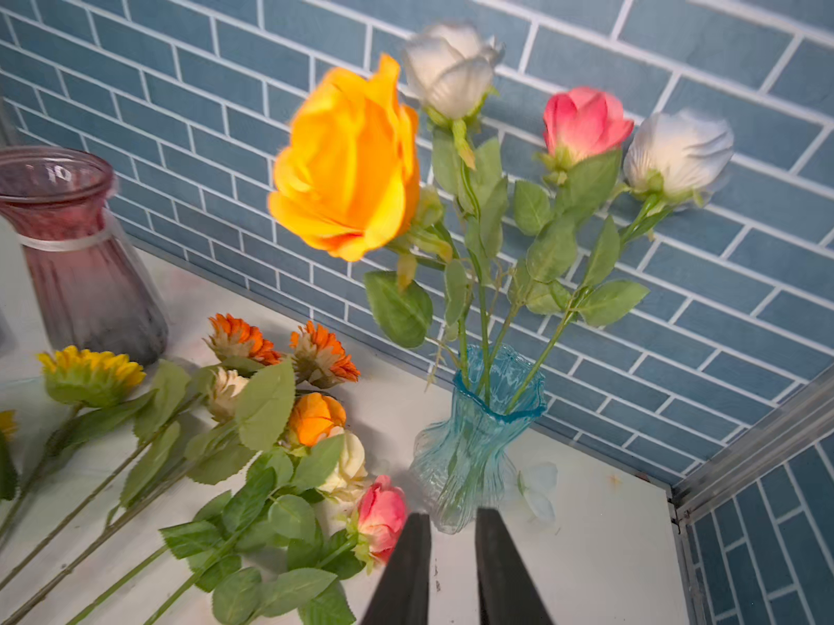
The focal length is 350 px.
The aqua-blue vase at column 474, row 450, relative to the gripper: left side or right side?
Right
How far does the hand have to reach forward to get level with the aqua-blue vase at column 474, row 450 in cm? Say it as you would aloud.
Seventeen centimetres
